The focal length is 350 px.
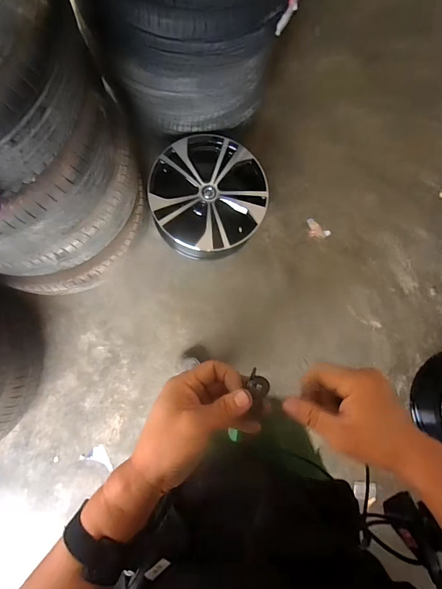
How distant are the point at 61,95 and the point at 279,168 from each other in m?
1.060

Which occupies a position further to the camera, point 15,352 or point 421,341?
point 421,341

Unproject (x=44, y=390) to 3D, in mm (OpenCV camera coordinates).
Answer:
(-638, 348, 1253)

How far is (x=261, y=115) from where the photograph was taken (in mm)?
1633

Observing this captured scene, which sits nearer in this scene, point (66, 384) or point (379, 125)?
point (66, 384)

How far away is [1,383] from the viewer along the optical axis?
102.2cm

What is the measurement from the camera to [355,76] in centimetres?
153.8

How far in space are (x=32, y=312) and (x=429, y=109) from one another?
1831 mm

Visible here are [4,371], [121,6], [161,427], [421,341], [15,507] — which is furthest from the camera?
[421,341]

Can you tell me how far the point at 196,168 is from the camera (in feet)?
4.082

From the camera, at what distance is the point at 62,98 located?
2.143 feet

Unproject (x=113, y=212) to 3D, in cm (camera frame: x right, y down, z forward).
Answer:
(-31.0, -23.8, 100.3)

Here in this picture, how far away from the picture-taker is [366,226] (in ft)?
4.733

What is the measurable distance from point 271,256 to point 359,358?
545 mm

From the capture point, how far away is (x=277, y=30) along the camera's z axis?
943 millimetres

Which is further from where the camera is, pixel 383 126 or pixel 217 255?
pixel 383 126

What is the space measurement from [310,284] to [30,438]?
3.931ft

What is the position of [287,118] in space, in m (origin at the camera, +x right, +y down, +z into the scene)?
(0.318, -0.847, 1.663)

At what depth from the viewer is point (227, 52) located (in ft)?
2.914

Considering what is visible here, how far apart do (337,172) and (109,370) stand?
140.4 centimetres

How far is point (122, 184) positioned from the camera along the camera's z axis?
99.9cm

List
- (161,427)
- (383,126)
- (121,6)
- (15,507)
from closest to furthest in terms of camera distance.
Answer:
(161,427) < (121,6) < (15,507) < (383,126)

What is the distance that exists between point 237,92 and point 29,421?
1319 millimetres
